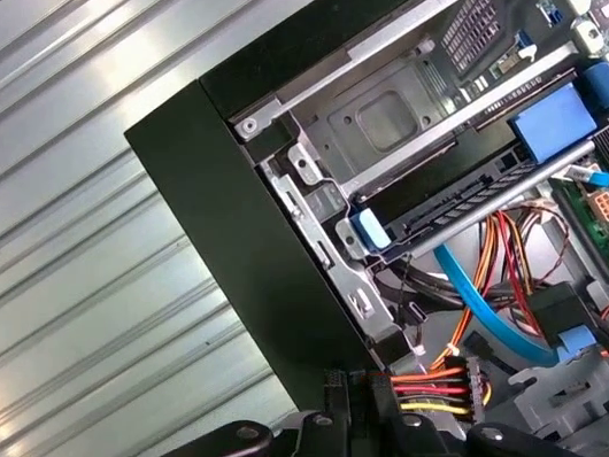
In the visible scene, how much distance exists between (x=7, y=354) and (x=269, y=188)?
318mm

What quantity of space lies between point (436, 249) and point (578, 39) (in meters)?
0.112

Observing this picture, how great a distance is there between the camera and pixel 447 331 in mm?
339

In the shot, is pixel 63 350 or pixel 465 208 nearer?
pixel 465 208

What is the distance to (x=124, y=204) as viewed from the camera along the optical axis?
0.357m

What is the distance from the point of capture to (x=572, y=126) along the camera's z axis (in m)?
0.171

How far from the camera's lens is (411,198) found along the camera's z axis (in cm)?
18.4

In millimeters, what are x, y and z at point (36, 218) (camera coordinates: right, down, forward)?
(-210, -8, 363)

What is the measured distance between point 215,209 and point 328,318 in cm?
5.9

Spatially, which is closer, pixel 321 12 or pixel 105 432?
pixel 321 12

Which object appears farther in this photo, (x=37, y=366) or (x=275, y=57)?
(x=37, y=366)

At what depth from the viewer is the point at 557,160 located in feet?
0.598

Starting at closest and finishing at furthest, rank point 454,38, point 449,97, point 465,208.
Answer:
point 465,208, point 454,38, point 449,97

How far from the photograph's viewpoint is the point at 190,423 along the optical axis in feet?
1.183

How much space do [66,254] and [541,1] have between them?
357 millimetres

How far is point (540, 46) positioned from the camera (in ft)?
0.650

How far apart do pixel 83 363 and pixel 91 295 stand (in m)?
0.055

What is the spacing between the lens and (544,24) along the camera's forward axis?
188 millimetres

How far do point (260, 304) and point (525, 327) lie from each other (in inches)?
8.60

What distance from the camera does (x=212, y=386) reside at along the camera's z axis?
1.175 feet

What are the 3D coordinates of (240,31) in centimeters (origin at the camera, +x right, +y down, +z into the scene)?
(-4.8, -14.8, 33.8)

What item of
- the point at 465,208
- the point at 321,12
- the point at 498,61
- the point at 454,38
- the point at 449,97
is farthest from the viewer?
the point at 449,97

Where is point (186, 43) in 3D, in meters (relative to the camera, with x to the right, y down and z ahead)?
(-0.089, -0.140, 0.342)
